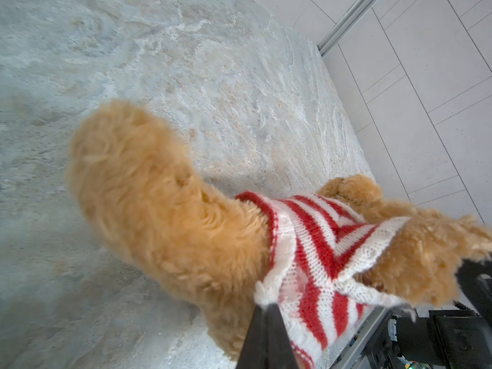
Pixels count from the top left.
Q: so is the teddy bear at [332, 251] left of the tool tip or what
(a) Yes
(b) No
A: b
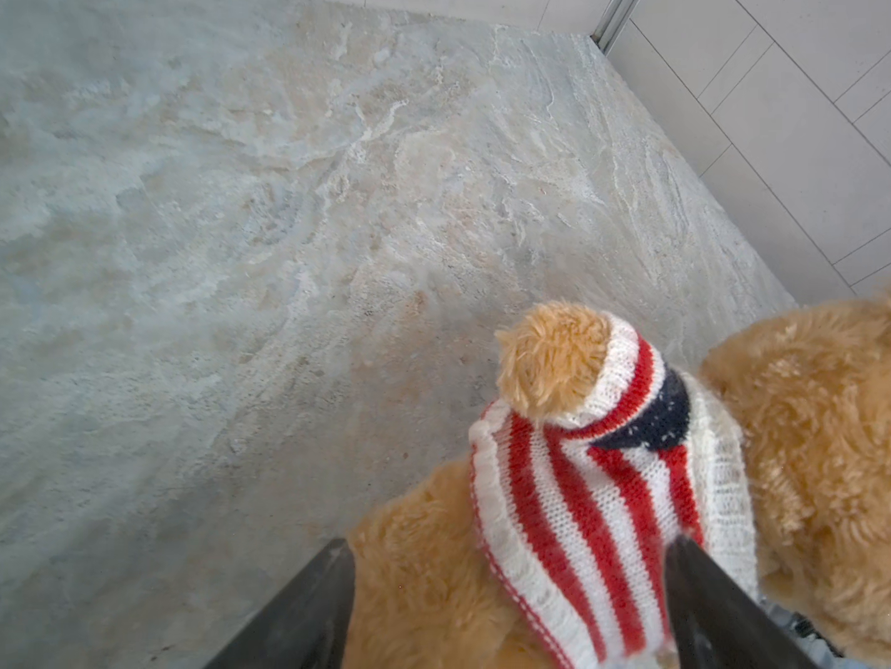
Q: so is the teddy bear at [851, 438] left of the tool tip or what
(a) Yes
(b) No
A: b
